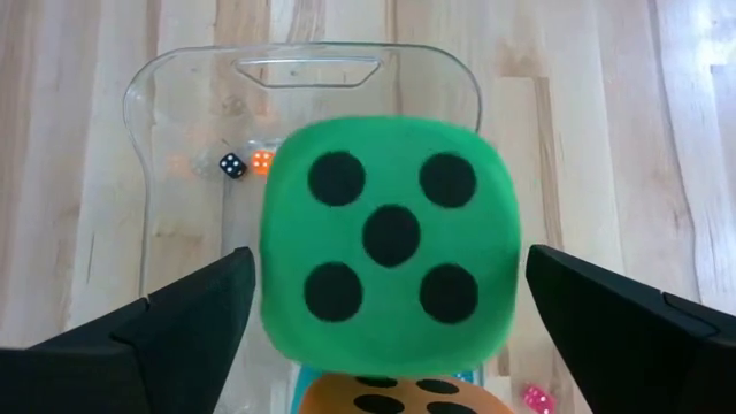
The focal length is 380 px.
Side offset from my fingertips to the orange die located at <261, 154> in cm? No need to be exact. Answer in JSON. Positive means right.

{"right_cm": -9}

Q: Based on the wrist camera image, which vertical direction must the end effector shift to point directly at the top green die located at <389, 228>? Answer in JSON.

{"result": "up"}

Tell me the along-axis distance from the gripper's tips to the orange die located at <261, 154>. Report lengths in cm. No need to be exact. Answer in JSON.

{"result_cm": 18}

